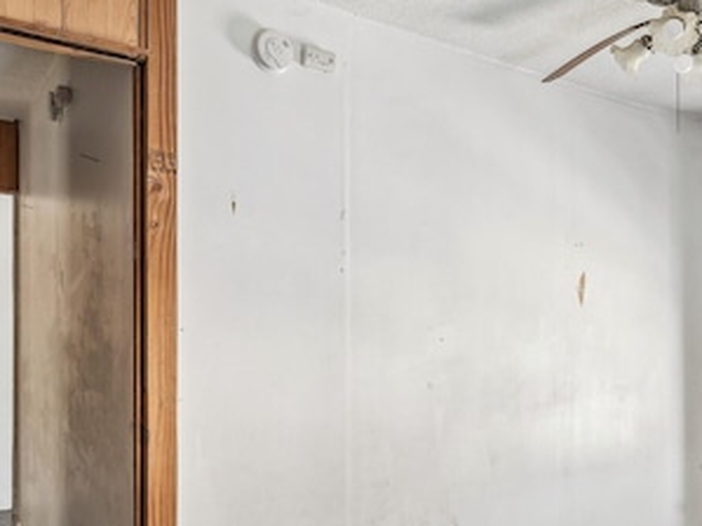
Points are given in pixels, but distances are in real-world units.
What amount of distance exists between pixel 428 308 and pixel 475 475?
0.75 m

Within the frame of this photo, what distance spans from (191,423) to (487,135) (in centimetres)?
177

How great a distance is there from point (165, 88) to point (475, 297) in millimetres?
1512

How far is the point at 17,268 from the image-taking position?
14.5 ft

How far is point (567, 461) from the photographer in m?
3.35

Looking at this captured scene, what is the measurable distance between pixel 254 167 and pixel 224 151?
120 mm

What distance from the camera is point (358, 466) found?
2.73 meters

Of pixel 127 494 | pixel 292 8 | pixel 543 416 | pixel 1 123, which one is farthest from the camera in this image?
pixel 1 123

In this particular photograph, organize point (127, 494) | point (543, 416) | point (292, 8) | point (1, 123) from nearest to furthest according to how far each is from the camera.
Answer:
point (127, 494)
point (292, 8)
point (543, 416)
point (1, 123)

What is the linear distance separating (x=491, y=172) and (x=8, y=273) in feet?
13.1

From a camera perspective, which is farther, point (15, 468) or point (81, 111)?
point (15, 468)

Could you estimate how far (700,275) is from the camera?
13.3 ft

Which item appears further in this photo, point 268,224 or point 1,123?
point 1,123

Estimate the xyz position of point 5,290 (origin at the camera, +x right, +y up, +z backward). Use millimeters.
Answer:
(-2513, -219, -5584)

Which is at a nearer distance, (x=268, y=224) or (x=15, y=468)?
(x=268, y=224)

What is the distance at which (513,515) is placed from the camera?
314 cm

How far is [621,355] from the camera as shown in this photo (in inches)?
143

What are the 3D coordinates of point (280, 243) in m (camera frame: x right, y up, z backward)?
(-0.24, 0.06, -2.62)

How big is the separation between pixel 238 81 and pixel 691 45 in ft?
4.80

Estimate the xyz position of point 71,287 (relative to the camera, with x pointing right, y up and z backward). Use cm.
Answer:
(-112, -11, -307)

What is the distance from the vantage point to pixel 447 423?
2986mm

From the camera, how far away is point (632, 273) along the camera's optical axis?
3739 mm

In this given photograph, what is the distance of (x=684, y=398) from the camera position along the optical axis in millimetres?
3928
